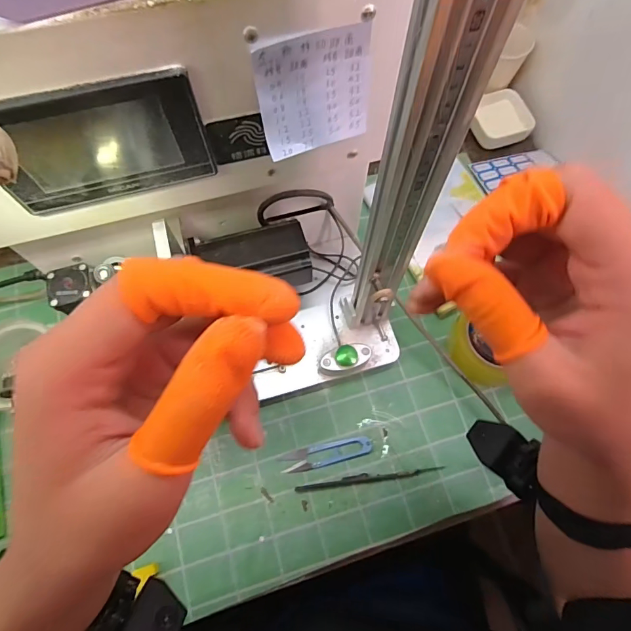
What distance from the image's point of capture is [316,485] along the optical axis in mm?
448

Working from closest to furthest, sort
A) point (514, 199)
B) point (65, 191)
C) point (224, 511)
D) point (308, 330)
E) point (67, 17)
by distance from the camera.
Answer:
1. point (514, 199)
2. point (67, 17)
3. point (65, 191)
4. point (224, 511)
5. point (308, 330)

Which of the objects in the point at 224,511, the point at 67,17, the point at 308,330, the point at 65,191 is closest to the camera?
the point at 67,17

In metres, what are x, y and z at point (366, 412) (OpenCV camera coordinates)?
(0.059, 0.114, 0.481)

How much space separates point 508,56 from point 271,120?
49.8cm

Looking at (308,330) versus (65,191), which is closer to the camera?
(65,191)

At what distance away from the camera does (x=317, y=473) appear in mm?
452

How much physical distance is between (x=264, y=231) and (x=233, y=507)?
296 millimetres

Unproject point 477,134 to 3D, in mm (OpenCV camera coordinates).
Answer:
(232, -257, 599)

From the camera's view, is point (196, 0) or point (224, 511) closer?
point (196, 0)

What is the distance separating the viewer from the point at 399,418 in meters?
0.48

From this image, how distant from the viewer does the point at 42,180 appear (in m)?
0.28

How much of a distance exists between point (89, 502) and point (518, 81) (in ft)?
2.38

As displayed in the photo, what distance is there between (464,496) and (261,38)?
17.70 inches

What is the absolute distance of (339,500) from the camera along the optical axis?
44.7 centimetres

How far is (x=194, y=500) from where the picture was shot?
44.8cm

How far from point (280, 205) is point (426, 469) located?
330 mm

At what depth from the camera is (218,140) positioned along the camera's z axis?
29.8 centimetres

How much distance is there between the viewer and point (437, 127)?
222mm

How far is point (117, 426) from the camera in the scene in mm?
145

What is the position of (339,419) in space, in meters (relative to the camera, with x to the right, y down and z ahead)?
(0.028, 0.121, 0.478)

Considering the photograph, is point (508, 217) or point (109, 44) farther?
point (109, 44)
